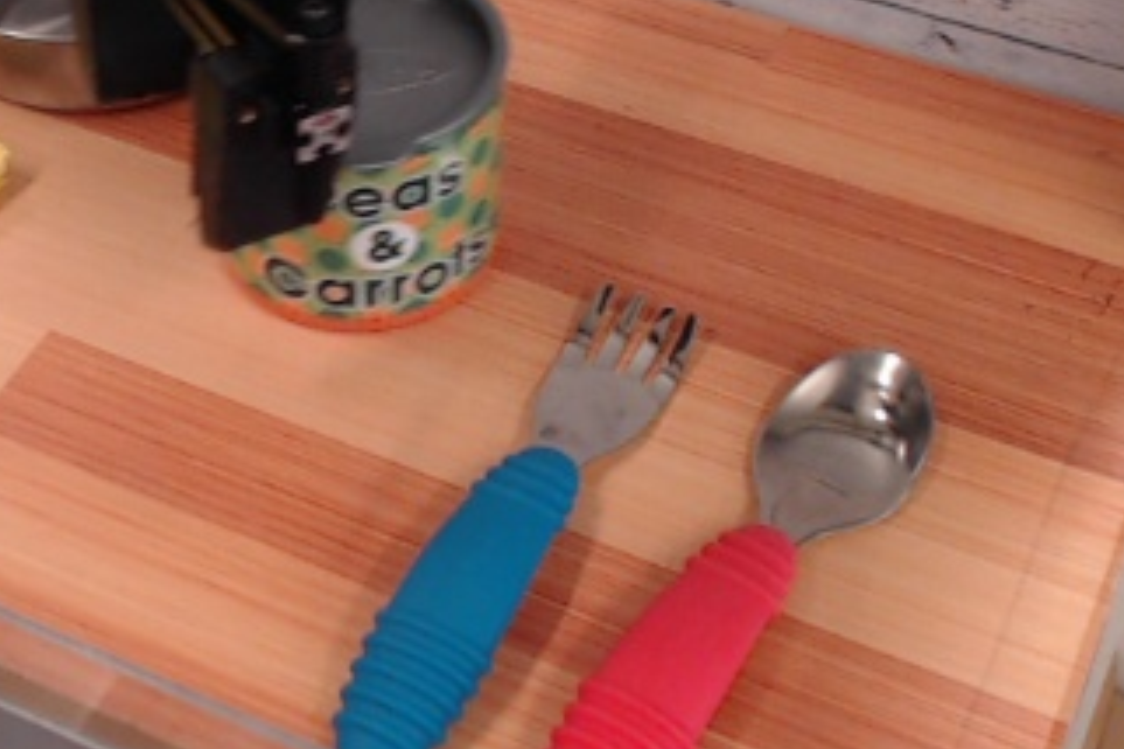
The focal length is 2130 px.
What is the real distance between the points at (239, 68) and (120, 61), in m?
0.076
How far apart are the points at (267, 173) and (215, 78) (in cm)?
3.3
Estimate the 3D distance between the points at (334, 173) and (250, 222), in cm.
2.0
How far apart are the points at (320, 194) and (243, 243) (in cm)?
1.9
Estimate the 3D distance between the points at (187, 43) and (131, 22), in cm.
1.6
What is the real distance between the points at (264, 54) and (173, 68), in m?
0.081
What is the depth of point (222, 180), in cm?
40.3
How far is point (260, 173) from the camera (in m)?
0.415
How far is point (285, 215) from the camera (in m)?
0.426
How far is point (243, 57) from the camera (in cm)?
38.9
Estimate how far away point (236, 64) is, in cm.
38.8
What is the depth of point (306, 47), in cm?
37.8
